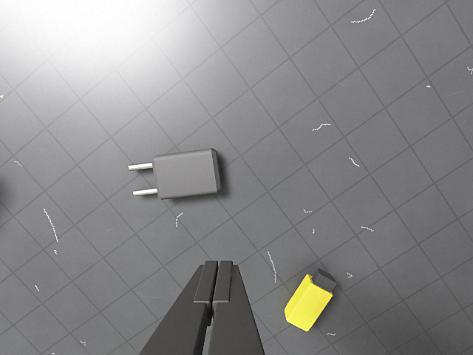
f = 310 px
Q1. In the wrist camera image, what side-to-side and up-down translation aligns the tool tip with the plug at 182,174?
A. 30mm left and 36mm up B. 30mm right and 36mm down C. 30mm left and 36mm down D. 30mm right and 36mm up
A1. A.

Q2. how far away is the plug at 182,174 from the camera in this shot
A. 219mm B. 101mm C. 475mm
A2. A.

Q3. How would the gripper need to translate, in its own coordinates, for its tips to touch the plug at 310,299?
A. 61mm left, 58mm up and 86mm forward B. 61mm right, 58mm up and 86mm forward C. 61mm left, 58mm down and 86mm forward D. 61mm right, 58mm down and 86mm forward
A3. D.

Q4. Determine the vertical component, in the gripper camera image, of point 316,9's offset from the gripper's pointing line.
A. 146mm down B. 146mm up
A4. B.

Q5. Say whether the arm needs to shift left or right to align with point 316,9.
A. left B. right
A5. B.

